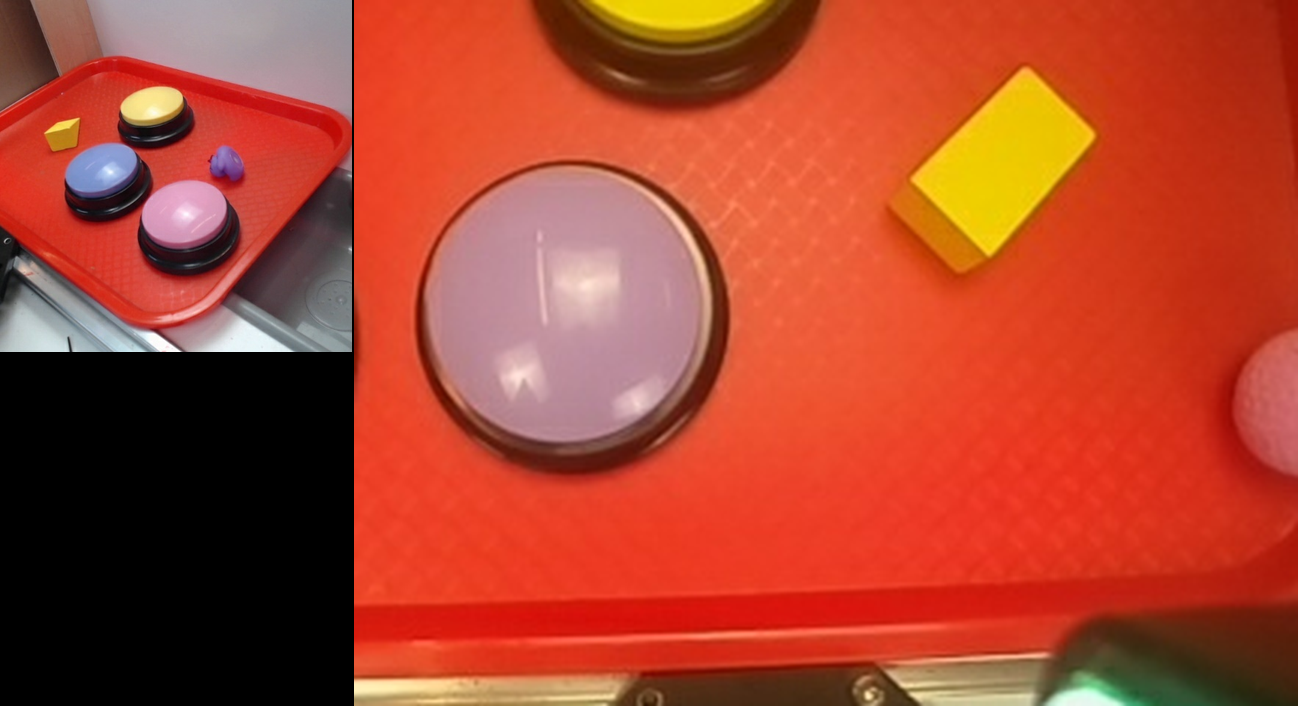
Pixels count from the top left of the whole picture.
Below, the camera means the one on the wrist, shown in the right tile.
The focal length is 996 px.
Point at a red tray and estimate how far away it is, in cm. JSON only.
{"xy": [972, 494], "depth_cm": 27.9}
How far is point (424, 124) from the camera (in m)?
0.281
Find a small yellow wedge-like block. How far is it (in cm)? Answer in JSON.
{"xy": [996, 169], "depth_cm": 26.4}
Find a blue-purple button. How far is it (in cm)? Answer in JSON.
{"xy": [575, 305], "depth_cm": 24.5}
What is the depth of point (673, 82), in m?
0.274
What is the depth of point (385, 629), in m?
0.266
